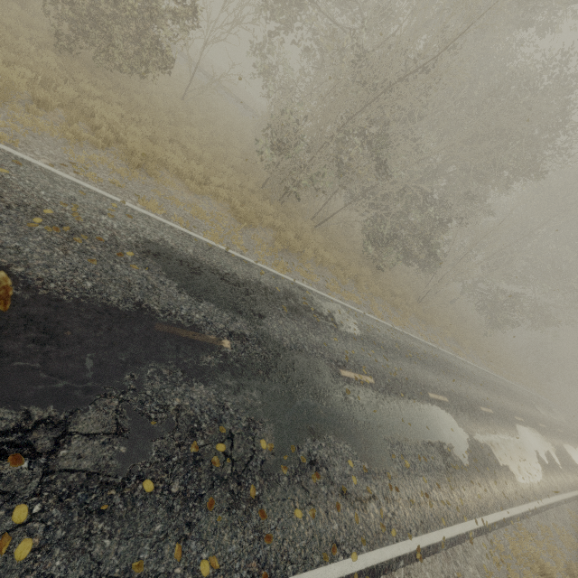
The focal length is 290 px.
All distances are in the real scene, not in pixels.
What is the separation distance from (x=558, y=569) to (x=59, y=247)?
51.5 feet

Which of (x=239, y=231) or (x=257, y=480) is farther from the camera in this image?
(x=239, y=231)

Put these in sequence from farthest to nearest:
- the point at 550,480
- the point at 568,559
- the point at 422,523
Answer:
the point at 550,480
the point at 568,559
the point at 422,523

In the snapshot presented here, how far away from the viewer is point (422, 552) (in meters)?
5.72

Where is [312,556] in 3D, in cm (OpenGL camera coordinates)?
(34, -395, -426)

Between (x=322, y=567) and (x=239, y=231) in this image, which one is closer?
(x=322, y=567)

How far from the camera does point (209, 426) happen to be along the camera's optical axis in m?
4.48

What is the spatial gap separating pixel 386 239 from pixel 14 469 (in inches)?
660

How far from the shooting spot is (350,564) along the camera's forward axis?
4.57 m

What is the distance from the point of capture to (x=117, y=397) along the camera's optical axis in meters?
3.92

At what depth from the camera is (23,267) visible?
4.27 m

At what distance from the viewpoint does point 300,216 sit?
53.2 feet

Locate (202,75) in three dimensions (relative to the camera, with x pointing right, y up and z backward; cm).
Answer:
(-747, 1850, -2503)

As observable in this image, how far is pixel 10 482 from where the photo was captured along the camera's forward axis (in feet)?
9.30

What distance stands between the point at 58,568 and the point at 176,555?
1134 millimetres

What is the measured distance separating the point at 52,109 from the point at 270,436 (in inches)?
400

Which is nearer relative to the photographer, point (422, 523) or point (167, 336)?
point (167, 336)

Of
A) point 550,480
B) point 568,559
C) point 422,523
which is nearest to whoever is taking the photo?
point 422,523

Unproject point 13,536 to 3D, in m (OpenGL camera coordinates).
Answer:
(-2.53, -2.26, -2.65)

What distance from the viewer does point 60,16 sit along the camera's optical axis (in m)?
9.91

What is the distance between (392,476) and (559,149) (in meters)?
17.9

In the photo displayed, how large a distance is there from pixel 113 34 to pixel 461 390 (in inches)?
798

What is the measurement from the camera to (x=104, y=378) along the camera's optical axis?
156 inches
